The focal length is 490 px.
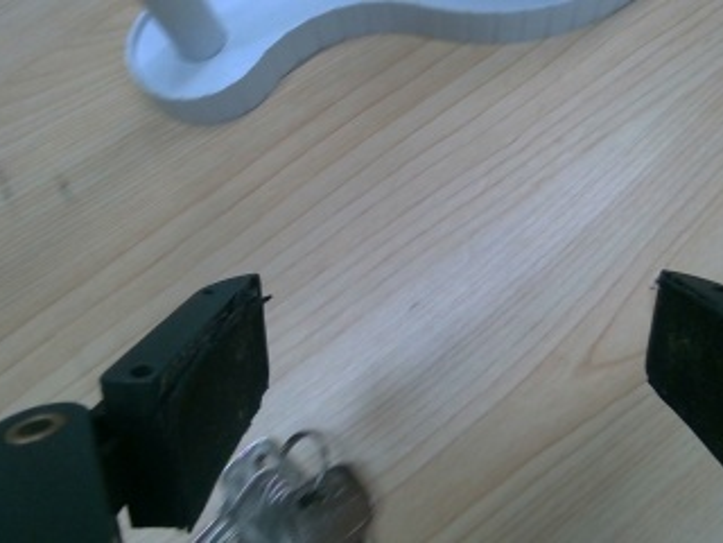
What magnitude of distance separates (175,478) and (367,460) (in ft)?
0.296

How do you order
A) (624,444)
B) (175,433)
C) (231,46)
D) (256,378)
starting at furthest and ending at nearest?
(231,46) → (624,444) → (256,378) → (175,433)

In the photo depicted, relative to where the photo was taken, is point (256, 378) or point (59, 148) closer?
point (256, 378)

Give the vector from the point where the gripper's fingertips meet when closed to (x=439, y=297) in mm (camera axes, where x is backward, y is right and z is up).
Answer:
(-49, 6, -1)

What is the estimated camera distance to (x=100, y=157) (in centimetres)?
20.2

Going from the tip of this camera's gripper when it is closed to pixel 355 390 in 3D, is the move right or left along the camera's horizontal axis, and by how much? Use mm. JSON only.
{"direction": "left", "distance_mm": 22}

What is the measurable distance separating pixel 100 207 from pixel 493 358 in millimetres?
155

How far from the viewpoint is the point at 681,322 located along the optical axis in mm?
84

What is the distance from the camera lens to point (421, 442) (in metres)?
0.149

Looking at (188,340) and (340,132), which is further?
(340,132)

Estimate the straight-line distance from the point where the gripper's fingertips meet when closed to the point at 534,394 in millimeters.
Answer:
57

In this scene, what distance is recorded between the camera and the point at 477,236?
165 mm

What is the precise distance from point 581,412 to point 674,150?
0.097 meters

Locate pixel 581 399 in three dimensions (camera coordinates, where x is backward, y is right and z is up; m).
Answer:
(-0.143, 0.067, -0.039)

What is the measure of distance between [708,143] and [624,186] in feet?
0.112

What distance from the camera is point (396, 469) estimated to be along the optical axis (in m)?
0.148

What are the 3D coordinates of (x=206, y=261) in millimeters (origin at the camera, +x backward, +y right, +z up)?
(-180, -54, 4)

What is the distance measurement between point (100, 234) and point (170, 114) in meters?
0.053

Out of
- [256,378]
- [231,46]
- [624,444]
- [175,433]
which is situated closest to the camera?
[175,433]

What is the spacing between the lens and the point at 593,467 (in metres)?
0.137

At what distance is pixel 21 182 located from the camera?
0.205 meters

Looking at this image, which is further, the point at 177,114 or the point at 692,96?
the point at 177,114

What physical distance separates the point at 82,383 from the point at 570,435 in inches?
6.31

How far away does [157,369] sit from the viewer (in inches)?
2.65

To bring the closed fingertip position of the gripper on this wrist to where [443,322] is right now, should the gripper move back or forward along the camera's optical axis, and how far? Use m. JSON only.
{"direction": "forward", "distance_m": 0.046}

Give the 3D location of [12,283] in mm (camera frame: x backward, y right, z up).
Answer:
(-191, -127, -5)

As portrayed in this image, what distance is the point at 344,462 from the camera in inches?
5.95
